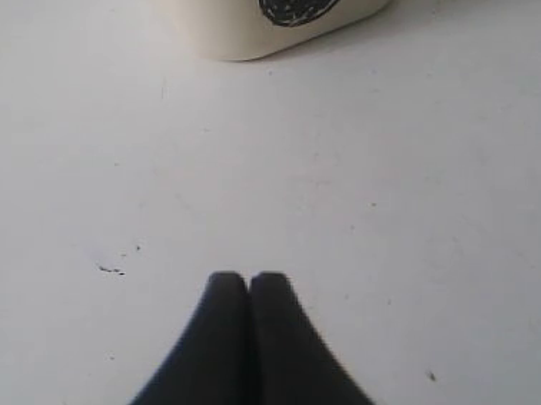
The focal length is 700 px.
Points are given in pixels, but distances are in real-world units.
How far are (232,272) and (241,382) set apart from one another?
0.807ft

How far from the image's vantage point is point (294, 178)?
0.375 m

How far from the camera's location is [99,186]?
39.2cm

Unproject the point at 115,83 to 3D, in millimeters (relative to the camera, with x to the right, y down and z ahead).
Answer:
(-105, -80, 468)

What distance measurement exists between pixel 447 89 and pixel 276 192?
125mm

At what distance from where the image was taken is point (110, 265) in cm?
34.7

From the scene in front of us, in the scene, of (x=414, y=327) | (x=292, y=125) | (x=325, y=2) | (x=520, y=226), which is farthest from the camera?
(x=325, y=2)

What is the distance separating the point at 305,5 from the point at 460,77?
105mm

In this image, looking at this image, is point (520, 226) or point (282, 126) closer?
point (520, 226)

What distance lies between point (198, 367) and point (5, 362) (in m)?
0.254

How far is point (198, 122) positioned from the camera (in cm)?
42.4

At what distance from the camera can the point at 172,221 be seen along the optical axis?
36.4 centimetres

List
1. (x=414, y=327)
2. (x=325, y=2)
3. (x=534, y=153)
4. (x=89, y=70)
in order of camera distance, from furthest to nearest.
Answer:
1. (x=89, y=70)
2. (x=325, y=2)
3. (x=534, y=153)
4. (x=414, y=327)

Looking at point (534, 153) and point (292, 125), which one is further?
point (292, 125)

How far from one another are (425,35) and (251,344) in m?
0.397

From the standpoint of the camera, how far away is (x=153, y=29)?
512 millimetres

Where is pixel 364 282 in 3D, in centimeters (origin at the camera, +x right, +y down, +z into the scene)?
(4.1, 3.5, 31.8)

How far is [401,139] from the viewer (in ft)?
1.266

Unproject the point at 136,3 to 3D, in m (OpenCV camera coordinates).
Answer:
(-0.107, -0.158, 0.546)

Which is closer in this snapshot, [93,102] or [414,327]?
[414,327]

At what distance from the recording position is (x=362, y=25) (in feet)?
1.564

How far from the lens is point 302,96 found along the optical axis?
0.428 metres

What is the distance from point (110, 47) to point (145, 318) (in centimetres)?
25.4
